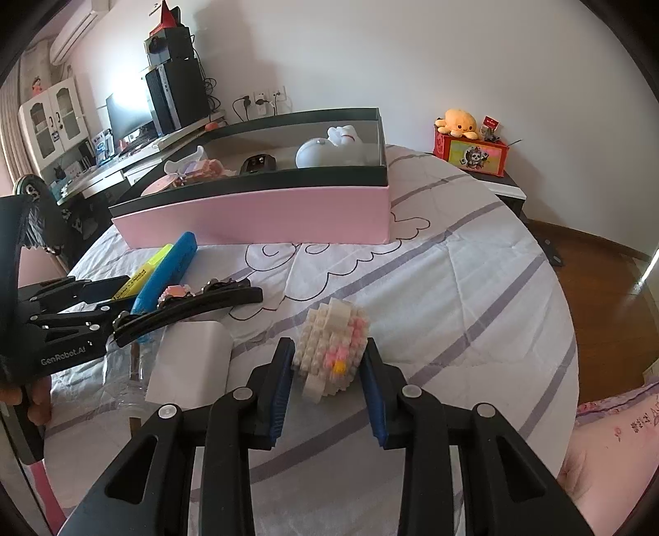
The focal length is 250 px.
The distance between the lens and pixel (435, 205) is 8 in.
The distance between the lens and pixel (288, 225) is 7 in.
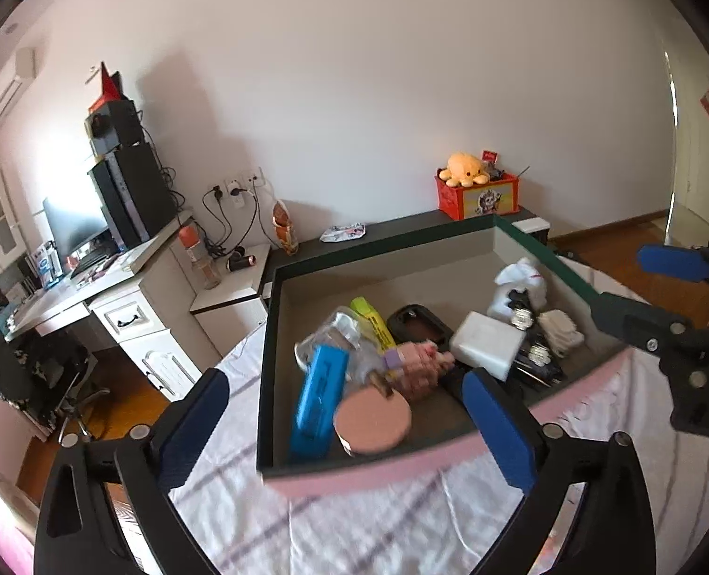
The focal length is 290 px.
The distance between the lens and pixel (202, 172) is 41 in.
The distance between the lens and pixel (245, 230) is 47 in.
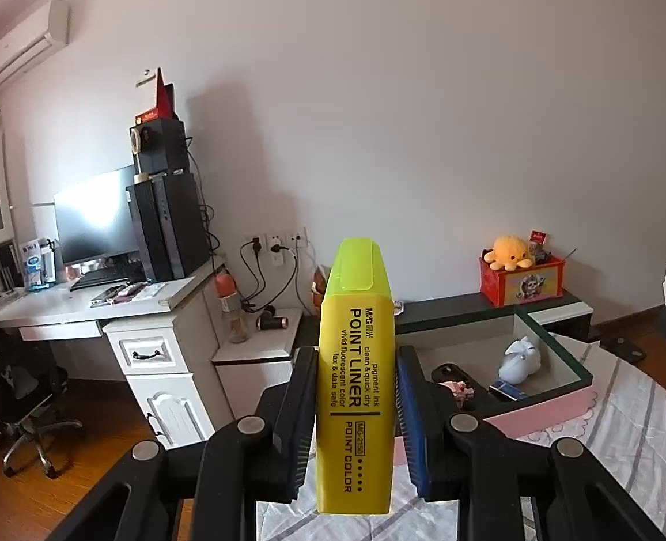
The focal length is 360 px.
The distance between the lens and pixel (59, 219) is 52 in.
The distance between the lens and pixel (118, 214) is 51 in.
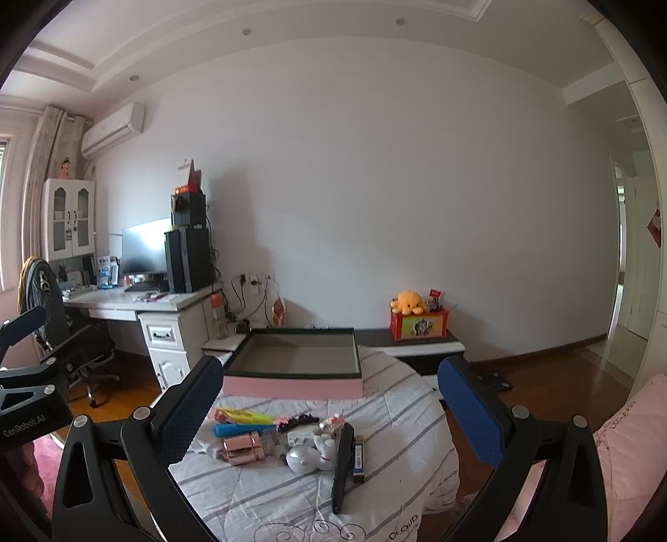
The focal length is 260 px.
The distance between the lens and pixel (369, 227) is 59 in.
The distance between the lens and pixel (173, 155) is 58 in.
